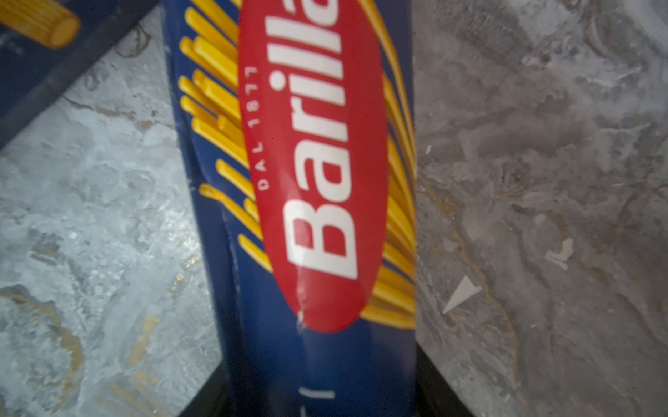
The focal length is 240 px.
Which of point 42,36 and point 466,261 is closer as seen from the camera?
point 42,36

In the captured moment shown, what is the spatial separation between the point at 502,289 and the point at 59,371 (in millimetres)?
195

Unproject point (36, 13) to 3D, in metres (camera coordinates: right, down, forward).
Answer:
(-0.085, -0.052, 0.061)

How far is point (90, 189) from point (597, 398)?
0.24 metres

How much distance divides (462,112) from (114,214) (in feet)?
0.49

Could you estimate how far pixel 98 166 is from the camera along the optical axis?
89mm

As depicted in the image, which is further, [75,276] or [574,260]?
[574,260]

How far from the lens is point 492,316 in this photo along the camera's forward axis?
114 millimetres

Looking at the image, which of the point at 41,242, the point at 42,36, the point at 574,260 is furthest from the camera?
the point at 574,260

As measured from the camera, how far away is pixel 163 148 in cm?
9.1

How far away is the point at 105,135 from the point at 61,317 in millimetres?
74

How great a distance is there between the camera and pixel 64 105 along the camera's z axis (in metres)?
0.09

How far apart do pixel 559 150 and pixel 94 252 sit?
202mm

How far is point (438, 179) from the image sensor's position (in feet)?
0.35

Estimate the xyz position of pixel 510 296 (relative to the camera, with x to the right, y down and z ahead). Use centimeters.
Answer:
(7.9, 3.7, 11.4)

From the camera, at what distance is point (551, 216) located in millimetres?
113

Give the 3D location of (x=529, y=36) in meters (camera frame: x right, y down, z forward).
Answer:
(0.082, -0.068, 0.104)

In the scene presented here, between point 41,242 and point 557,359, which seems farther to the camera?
point 557,359

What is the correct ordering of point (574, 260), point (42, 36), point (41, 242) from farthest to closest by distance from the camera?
point (574, 260)
point (41, 242)
point (42, 36)

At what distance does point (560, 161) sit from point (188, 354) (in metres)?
0.18

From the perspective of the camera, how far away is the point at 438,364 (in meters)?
0.11

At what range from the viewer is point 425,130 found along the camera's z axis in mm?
103

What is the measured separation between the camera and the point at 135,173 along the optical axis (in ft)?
0.30
